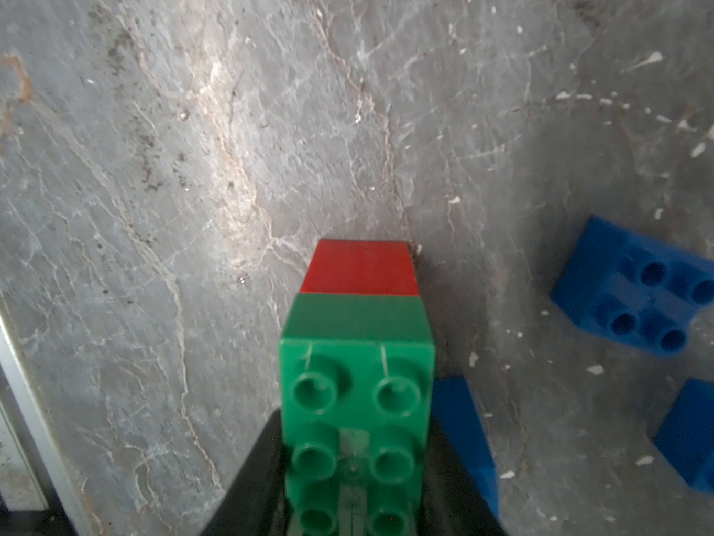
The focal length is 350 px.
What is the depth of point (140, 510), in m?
0.17
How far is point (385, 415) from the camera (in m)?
0.07
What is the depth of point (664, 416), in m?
0.14
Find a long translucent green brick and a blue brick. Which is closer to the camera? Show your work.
Long translucent green brick: pixel (355, 353), depth ≈ 6.9 cm
Blue brick: pixel (632, 292), depth ≈ 10.4 cm
Comparison: 6.9 < 10.4
Closer to the camera: long translucent green brick
